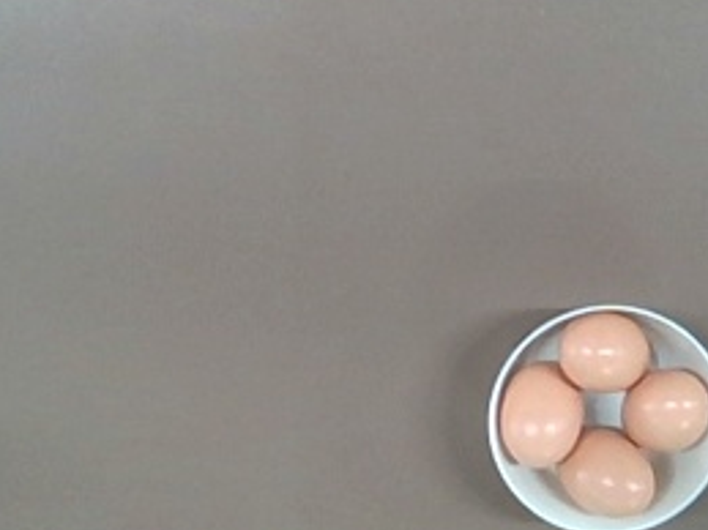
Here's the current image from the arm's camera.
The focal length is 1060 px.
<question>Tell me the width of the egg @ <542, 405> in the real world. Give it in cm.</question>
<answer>4 cm</answer>
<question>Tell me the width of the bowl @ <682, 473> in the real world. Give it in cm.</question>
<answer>12 cm</answer>
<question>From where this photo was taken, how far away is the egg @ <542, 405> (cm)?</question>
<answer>52 cm</answer>
